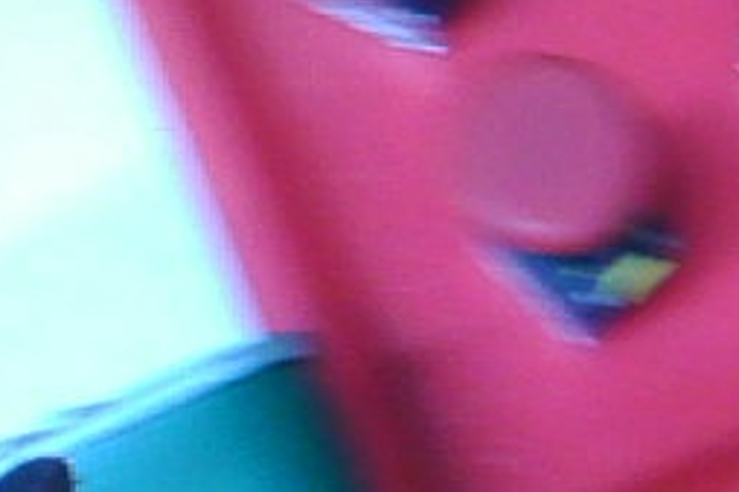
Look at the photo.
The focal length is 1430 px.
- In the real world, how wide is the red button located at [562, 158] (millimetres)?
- I'd put it at 36 mm.
